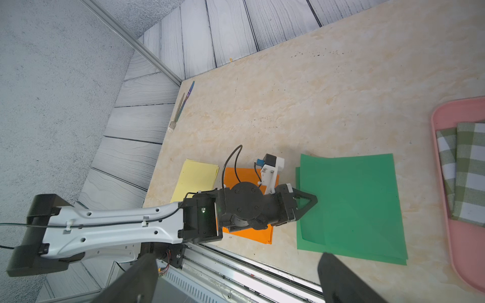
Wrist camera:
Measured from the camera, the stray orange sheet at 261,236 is 44cm away.
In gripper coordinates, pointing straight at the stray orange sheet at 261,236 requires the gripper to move down.
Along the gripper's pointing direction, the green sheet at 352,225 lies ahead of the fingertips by 20cm.
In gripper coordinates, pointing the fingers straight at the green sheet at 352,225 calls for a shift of 23cm to the right and 18cm down.
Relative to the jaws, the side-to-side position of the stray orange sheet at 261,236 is 6cm to the right.
